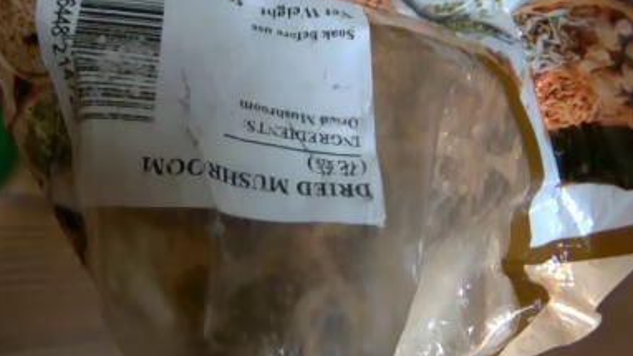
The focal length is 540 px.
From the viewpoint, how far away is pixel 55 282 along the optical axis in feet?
0.815

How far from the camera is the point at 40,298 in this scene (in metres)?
0.246

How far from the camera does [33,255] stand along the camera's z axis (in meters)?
0.244

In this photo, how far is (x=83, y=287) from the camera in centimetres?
25.4

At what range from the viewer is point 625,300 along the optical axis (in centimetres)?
39.9

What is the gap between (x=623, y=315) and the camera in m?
0.398

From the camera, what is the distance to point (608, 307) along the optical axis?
0.393 m
